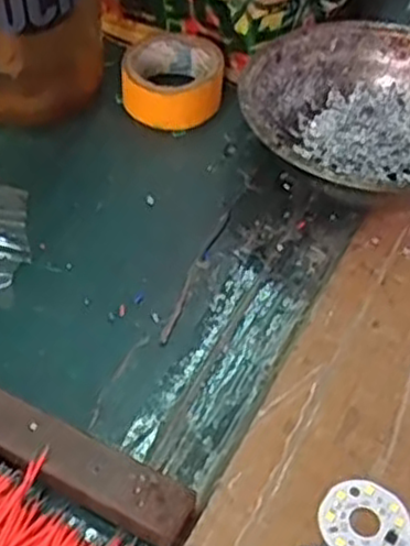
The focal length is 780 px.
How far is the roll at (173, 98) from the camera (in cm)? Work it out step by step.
Edge pixels: (121, 82), (223, 82)
Physical size ≈ 5.5 cm
Size in pixels = 223 - 121 = 102 px
Depth = focal length · physical size / size in pixels = 780 · 5.5 / 102 = 42.1 cm
